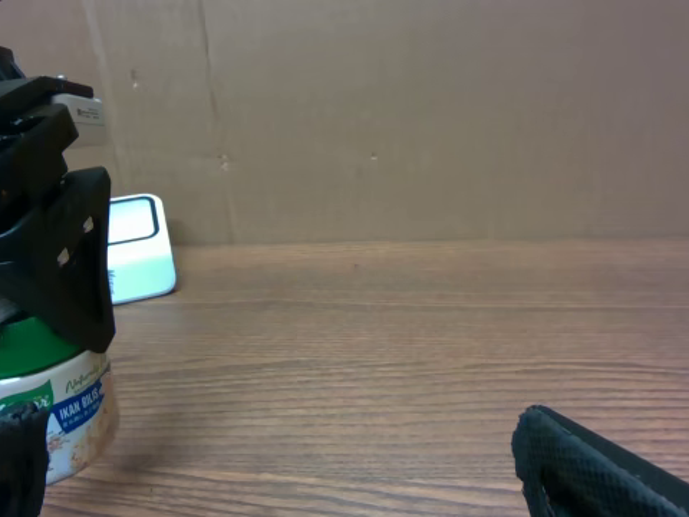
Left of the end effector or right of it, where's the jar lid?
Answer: left
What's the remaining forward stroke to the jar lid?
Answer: 7.8 cm
